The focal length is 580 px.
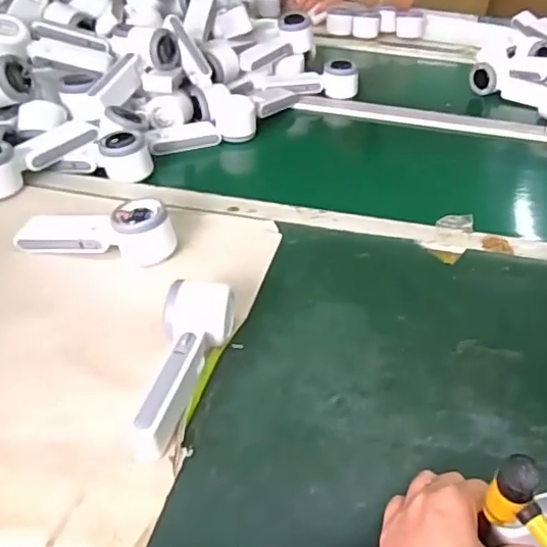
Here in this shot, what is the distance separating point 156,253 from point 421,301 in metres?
0.284

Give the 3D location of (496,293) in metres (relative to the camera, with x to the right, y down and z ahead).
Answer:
(0.240, 0.022, 0.599)

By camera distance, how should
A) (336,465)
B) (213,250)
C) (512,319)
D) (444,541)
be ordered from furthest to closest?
(213,250) > (512,319) > (336,465) > (444,541)

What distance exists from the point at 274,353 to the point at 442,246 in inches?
9.80

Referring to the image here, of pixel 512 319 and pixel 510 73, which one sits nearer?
pixel 512 319

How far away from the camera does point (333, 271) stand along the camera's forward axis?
62.8 cm

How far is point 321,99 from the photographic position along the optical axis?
3.275 feet

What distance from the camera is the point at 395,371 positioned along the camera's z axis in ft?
1.688

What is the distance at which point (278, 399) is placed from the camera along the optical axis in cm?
50.2

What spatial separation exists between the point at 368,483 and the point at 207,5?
860mm

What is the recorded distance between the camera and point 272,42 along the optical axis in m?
0.992

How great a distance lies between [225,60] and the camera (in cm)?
94.3

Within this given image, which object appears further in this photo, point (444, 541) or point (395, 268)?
point (395, 268)

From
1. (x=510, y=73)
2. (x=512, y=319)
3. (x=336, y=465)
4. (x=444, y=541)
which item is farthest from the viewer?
(x=510, y=73)

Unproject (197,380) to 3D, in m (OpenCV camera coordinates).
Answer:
(-0.063, 0.091, 0.513)

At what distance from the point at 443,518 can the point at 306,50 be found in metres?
0.877

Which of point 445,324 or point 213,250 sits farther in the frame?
point 213,250

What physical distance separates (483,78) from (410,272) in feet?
1.905

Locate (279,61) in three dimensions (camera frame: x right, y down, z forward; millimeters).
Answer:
(12, -374, 1021)

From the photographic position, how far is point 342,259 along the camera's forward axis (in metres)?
0.642

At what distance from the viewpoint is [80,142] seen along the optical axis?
78.9 cm

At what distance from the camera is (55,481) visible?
451mm

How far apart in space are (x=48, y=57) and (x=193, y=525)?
27.88 inches
